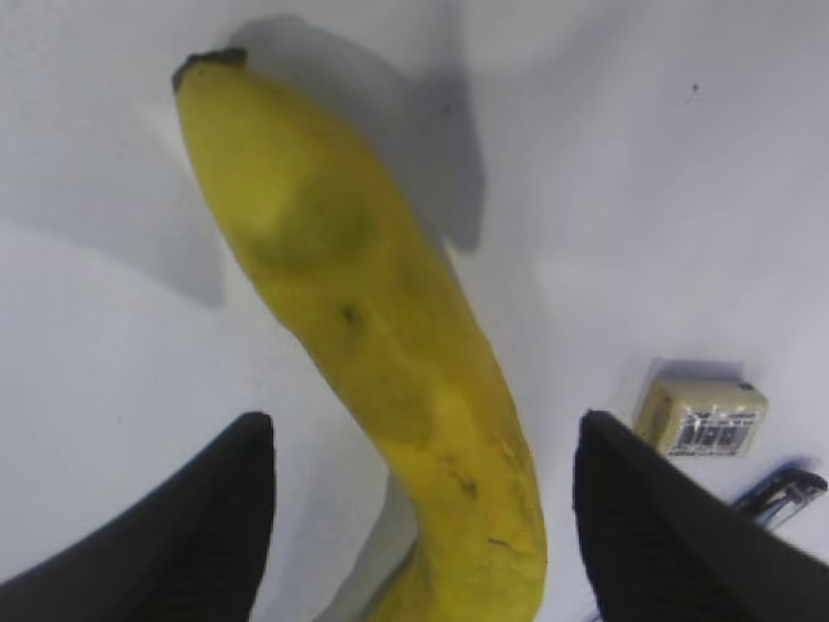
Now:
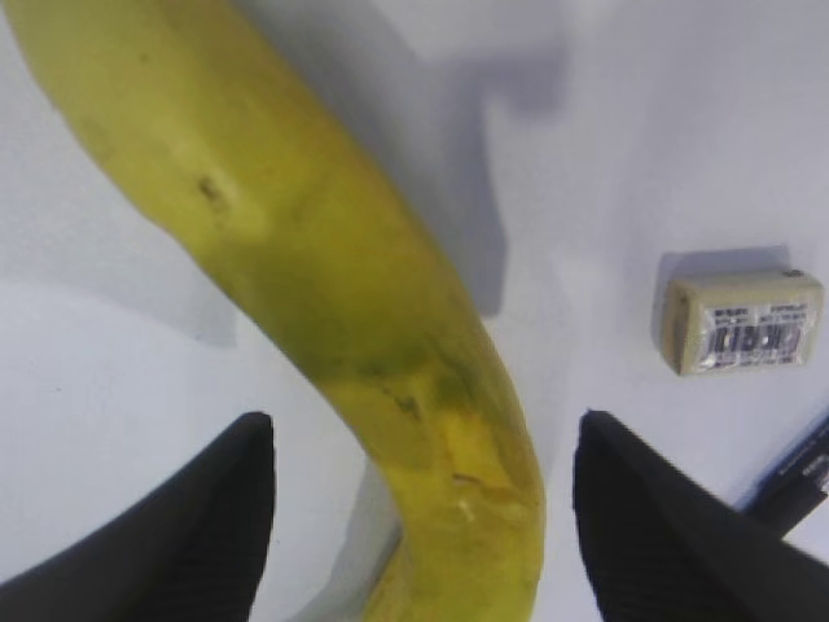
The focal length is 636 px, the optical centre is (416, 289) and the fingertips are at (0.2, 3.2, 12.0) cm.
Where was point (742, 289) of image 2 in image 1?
[708, 395]
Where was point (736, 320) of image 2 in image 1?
[702, 422]
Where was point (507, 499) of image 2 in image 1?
[527, 559]
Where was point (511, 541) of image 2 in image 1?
[523, 591]
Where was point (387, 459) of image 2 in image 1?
[439, 524]
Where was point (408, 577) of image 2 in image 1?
[422, 614]
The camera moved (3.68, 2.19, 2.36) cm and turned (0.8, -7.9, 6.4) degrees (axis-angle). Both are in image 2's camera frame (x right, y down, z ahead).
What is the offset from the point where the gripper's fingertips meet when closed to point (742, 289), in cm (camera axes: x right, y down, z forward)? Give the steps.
Same point in image 1: (708, 395)
Lens distortion: small
Corrected for the turn = (708, 395) rotated by (-0.8, 7.9, -6.4) degrees = (835, 372)
Disparity in x = 835 − 742 = 93 px
Pixels from centre = 835 − 416 = 419 px
Depth = (focal length × move right − pixels from centre × move ahead) / disparity = (636 × 3.68 − 419 × 2.36) / 93 = (2340.48 − 988.84) / 93 = 1351.64 / 93 = 14.5 cm
Right of the camera = (x − centre x) × depth / focal length = (742 − 416) × 14.5 / 636 = 7.4 cm
Down from the camera = (y − centre y) × depth / focal length = (289 − 289) × 14.5 / 636 = 0.0 cm
From the fingertips = (right, down, depth) − fingertips = (7.4, 0.0, 14.5) − (0.2, 3.2, 12.0) = (7.2, -3.2, 2.5) cm
Between the fingers? no
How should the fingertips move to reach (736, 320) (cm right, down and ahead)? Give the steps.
Same point in image 1: (702, 422)
Lens distortion: small
Corrected for the turn = (702, 422) rotated by (-0.8, 7.9, -6.4) degrees = (831, 402)
Disparity in x = 831 − 736 = 95 px
Pixels from centre = 831 − 416 = 415 px
Depth = (focal length × move right − pixels from centre × move ahead) / disparity = (636 × 3.68 − 415 × 2.36) / 95 = (2340.48 − 979.4) / 95 = 1361.08 / 95 = 14.3 cm
Right of the camera = (x − centre x) × depth / focal length = (736 − 416) × 14.3 / 636 = 7.2 cm
Down from the camera = (y − centre y) × depth / focal length = (320 − 289) × 14.3 / 636 = 0.7 cm
From the fingertips = (right, down, depth) − fingertips = (7.2, 0.7, 14.3) − (0.2, 3.2, 12.0) = (7.0, -2.5, 2.3) cm
Between the fingers? no
